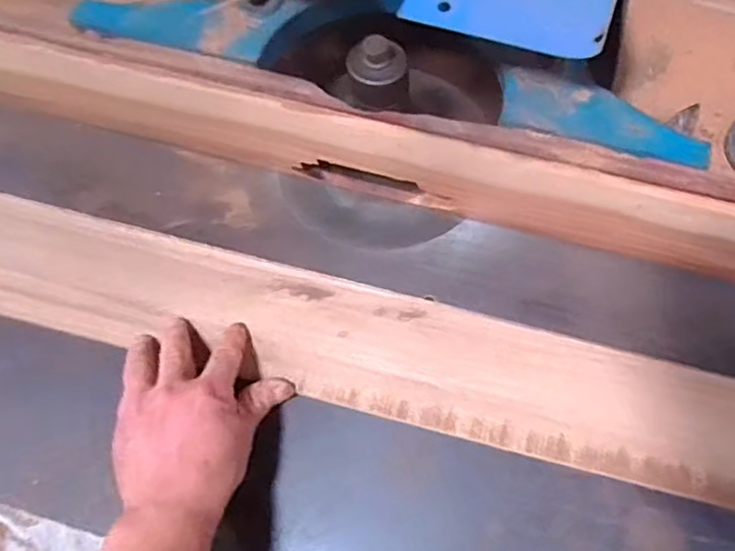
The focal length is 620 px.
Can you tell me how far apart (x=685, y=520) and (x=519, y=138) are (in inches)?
12.42

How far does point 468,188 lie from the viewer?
51.0 cm

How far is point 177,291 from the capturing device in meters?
0.546

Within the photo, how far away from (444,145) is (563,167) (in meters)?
0.094

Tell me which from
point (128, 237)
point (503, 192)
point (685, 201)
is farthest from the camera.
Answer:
point (128, 237)

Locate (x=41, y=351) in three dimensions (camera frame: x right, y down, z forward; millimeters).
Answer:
(-253, 59, 544)

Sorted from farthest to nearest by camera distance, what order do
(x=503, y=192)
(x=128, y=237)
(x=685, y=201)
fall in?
(x=128, y=237), (x=503, y=192), (x=685, y=201)

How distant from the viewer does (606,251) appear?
51.6cm

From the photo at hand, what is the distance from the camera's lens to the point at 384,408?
48.8 cm

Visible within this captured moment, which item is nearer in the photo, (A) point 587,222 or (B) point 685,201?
(B) point 685,201

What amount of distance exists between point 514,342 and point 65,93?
0.450m

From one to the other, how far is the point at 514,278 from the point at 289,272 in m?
0.193

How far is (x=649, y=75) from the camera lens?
1.970 ft

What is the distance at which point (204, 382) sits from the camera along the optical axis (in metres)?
0.453

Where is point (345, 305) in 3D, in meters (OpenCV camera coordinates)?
(-0.014, 0.025, 0.524)

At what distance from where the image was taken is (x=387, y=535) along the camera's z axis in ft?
1.524

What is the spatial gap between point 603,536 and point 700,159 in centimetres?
29.1

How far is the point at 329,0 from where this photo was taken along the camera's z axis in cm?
53.2

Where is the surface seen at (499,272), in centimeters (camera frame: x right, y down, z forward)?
(12.0, -0.3, 53.6)

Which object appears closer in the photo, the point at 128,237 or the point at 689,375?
the point at 689,375

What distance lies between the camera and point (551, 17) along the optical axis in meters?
0.428

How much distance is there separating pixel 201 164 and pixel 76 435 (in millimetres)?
250

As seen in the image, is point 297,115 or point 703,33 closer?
point 297,115
